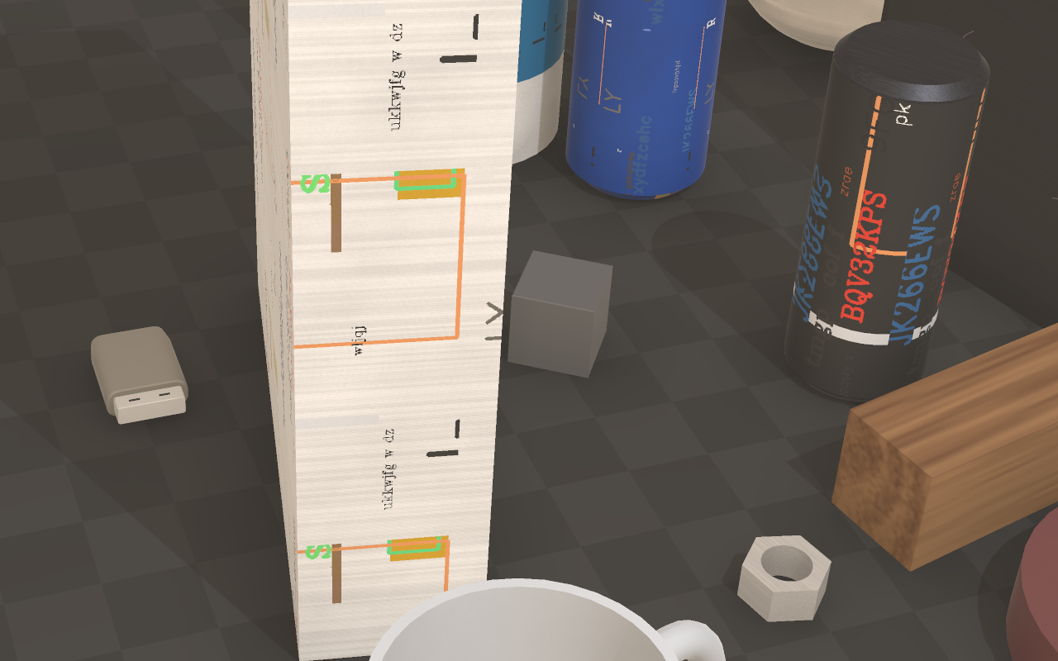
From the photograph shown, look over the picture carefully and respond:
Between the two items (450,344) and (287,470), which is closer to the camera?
(450,344)

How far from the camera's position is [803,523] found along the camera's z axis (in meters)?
0.678

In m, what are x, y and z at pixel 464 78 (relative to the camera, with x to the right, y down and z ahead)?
(-0.016, -0.063, 0.498)

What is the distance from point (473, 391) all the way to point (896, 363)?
0.219 metres

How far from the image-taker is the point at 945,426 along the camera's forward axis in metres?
0.658

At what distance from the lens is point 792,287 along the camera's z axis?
0.790m

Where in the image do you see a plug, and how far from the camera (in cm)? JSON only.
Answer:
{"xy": [139, 374], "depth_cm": 70.3}

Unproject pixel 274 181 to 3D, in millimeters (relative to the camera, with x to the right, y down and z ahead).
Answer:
(-77, -45, 596)

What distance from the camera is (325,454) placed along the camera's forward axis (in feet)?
1.849

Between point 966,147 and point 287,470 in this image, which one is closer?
point 287,470

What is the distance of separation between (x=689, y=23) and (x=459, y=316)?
0.279m

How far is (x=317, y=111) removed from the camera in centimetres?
49.6

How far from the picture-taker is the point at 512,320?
72.8cm

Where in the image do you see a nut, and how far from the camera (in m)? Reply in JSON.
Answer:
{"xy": [788, 564], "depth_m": 0.653}

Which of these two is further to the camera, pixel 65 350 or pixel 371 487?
pixel 65 350

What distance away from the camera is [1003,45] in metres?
0.743

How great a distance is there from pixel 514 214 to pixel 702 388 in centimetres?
13.1

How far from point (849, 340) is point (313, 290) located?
9.93 inches

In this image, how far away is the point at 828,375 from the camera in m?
0.725
